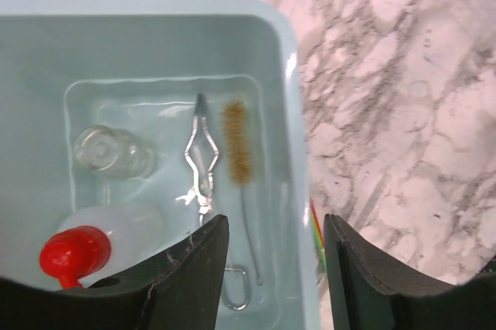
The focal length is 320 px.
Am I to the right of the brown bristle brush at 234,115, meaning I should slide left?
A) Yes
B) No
A) Yes
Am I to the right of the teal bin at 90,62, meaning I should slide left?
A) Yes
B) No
A) Yes
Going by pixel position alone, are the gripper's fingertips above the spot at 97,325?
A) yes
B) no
A) yes
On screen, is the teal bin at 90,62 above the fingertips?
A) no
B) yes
B) yes
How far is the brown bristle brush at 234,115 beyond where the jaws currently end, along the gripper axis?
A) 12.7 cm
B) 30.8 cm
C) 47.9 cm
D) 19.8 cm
D) 19.8 cm
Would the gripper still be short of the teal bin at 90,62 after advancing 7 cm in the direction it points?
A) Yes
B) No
A) Yes
